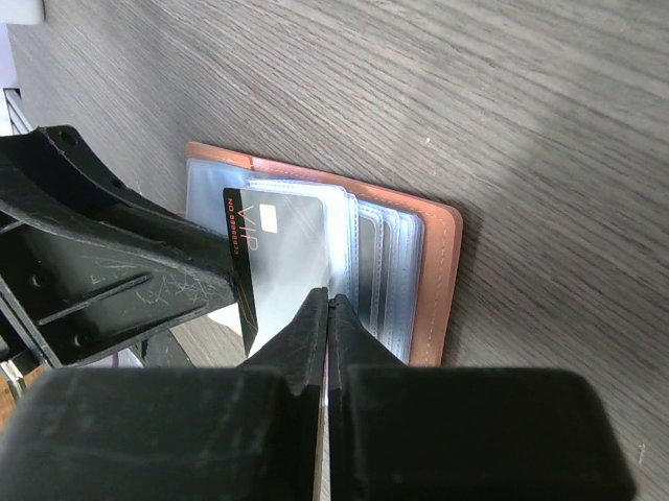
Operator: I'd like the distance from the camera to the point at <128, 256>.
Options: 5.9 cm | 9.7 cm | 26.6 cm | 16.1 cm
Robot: 16.1 cm
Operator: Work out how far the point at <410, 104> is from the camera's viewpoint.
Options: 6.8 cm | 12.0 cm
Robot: 12.0 cm
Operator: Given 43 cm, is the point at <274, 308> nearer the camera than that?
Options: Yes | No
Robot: Yes
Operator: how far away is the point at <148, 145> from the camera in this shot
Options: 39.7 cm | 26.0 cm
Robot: 26.0 cm
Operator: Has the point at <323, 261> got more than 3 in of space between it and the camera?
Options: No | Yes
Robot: Yes
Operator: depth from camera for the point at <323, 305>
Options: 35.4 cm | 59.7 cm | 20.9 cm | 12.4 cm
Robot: 12.4 cm
